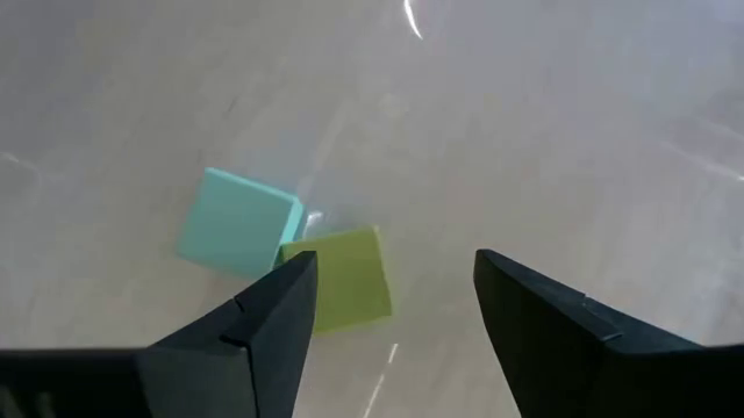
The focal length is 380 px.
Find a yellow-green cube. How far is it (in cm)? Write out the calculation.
Location: (344, 279)
Opposite edges: (326, 236), (345, 326)
Size in the image = sqrt((345 - 326)^2 + (326 - 236)^2) = 92 px
Physical size ≈ 3.1 cm
Distance from the camera = focal length * physical size / size in the image = 380 * 3.1 / 92 = 12.8 cm
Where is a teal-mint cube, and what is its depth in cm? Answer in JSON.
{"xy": [238, 223], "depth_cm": 11.9}
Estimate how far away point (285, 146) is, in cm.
14.8
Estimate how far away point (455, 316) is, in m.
0.15
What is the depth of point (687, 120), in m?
0.17
